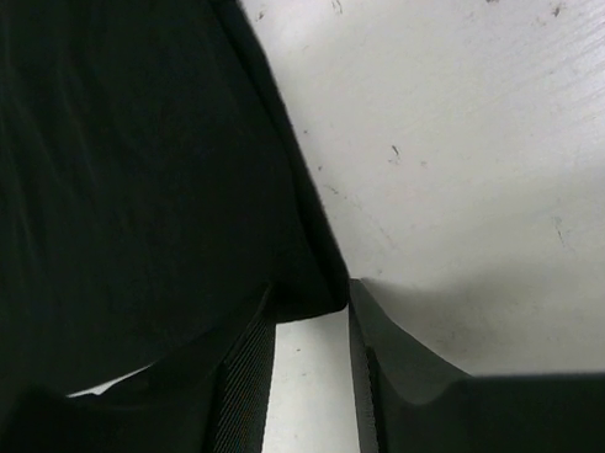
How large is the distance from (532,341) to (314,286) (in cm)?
6.7

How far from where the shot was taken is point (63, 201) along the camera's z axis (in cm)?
26.0

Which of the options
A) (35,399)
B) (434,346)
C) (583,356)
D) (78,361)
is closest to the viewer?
(35,399)

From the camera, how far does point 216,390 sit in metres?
0.076

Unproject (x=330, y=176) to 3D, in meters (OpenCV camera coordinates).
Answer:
(0.009, -0.015, 0.149)

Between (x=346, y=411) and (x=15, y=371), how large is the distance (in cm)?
29.6

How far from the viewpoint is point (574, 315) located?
0.109 metres

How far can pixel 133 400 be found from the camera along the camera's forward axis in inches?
2.52

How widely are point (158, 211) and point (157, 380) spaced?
134 mm

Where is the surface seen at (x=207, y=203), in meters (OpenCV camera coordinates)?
(-0.035, -0.008, 0.181)

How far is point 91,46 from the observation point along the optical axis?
217 millimetres

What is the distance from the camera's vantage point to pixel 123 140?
8.29 inches

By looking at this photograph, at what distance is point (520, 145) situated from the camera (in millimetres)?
110

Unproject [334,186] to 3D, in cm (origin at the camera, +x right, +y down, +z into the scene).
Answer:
(1.0, -1.2, 14.9)

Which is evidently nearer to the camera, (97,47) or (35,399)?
(35,399)

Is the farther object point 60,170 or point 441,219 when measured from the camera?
point 60,170

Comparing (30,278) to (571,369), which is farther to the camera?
(30,278)

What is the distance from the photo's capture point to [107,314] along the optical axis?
0.821 feet

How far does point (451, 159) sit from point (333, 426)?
0.103m

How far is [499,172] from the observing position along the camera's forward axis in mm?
115

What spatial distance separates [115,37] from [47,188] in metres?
0.107

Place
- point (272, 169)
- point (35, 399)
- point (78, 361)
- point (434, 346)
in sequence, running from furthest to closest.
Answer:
point (78, 361) → point (272, 169) → point (434, 346) → point (35, 399)

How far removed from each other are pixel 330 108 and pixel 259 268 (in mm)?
61
